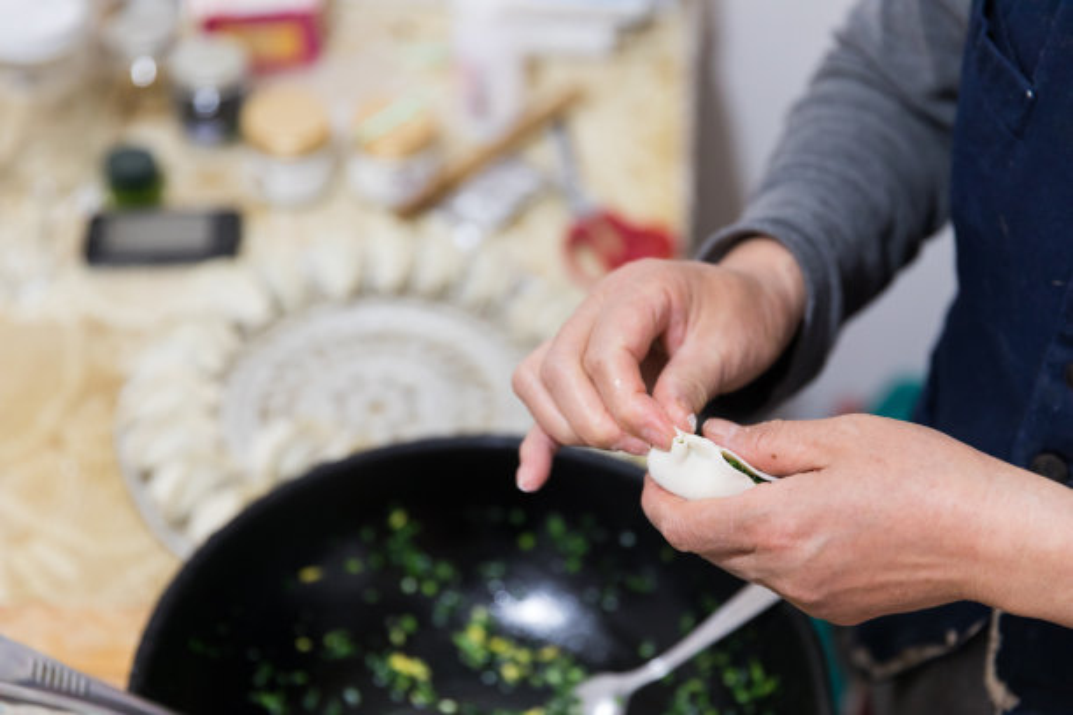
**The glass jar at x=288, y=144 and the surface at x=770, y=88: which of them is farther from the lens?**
the surface at x=770, y=88

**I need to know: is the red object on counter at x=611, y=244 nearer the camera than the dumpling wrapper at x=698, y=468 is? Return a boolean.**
false

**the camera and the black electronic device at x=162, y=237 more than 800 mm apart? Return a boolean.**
true

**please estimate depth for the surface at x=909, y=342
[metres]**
2.037 m

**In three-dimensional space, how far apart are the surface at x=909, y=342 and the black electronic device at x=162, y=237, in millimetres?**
911 mm

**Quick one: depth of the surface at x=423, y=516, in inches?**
48.8 in

